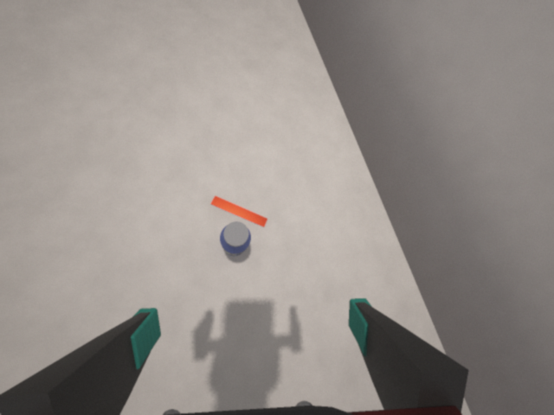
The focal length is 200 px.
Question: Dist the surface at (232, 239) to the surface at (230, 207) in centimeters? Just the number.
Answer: 14

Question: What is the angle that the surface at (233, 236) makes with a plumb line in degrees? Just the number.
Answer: 90

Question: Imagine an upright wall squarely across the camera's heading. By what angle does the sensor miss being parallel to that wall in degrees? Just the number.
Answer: 70

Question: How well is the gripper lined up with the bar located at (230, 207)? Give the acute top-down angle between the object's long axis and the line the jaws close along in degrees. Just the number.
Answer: 24

